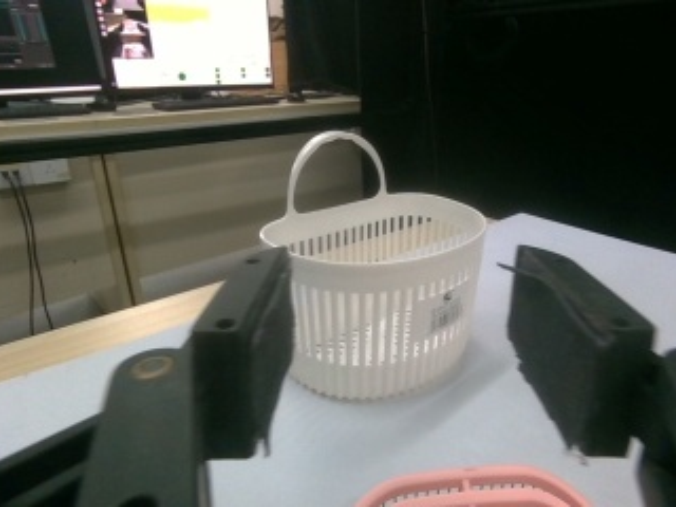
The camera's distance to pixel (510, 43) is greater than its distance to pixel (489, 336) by 0.98 m.
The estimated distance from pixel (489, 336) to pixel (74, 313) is 1.38 m.
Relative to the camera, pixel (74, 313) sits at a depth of 1.40 m.
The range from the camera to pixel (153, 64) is 1.60 m.
